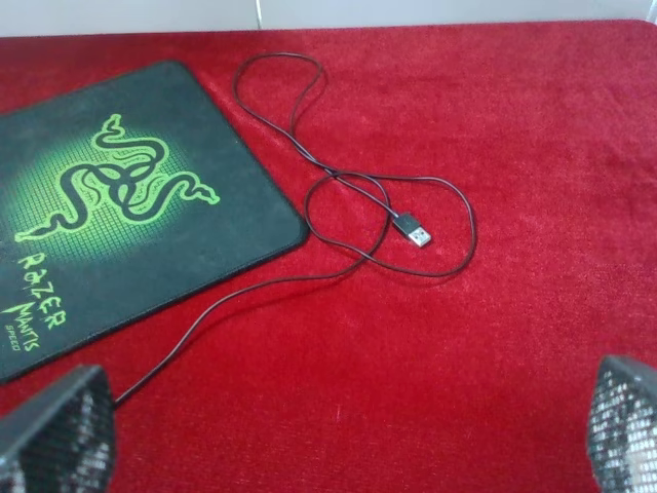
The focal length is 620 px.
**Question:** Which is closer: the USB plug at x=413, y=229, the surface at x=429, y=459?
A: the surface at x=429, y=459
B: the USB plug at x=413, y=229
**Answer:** A

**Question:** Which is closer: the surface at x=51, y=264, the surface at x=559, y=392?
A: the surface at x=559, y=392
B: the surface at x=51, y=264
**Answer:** A

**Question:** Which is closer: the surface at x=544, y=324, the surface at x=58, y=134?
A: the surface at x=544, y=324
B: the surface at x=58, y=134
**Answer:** A

